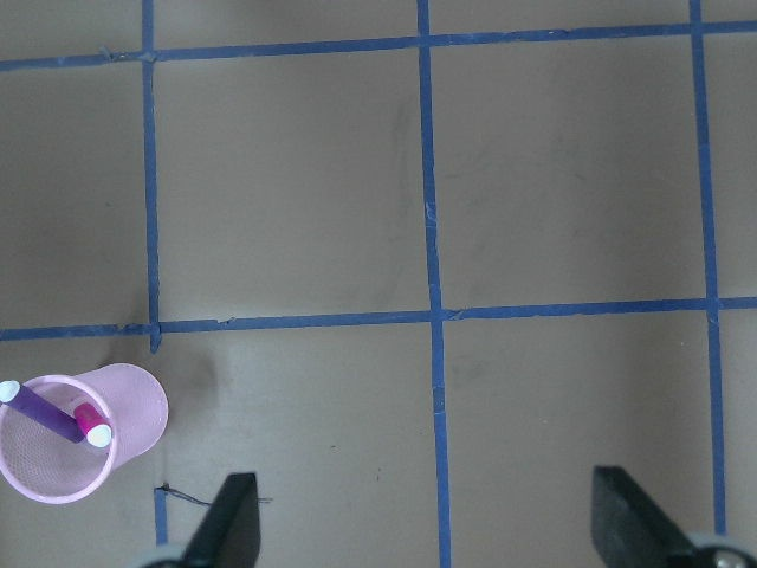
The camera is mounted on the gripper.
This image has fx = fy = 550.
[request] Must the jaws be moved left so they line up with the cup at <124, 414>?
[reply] Yes
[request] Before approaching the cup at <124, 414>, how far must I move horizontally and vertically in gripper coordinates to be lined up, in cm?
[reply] Move 19.9 cm to the left and 6.4 cm down.
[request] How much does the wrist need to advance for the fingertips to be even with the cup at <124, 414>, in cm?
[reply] About 23.5 cm along the axis.
